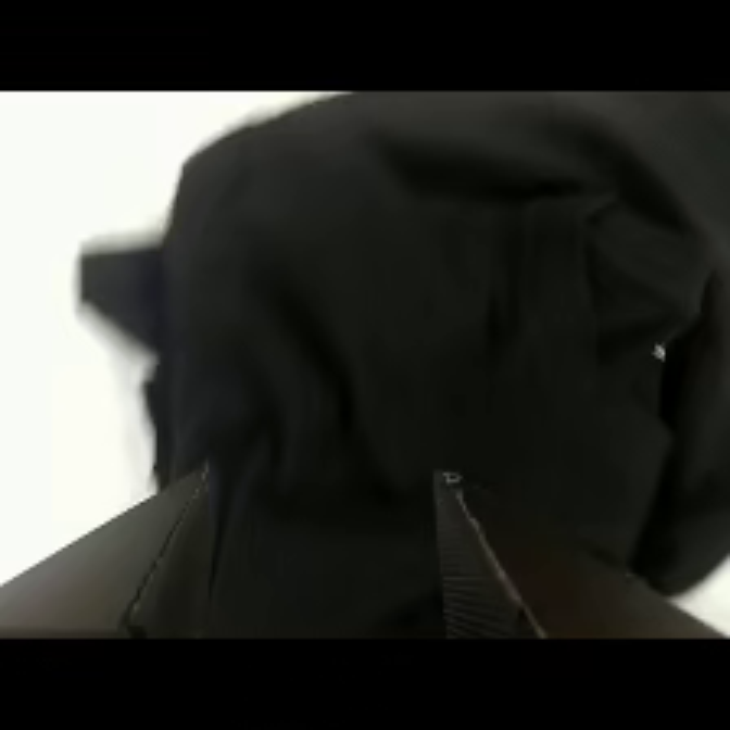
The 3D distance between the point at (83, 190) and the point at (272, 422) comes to fourteen centimetres.
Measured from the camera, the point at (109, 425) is thirty-four centimetres away.
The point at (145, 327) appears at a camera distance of thirty-four centimetres.
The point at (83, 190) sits thirty-five centimetres from the camera.
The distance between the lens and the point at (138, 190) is thirty-six centimetres.
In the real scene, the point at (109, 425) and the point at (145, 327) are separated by five centimetres, point to point.
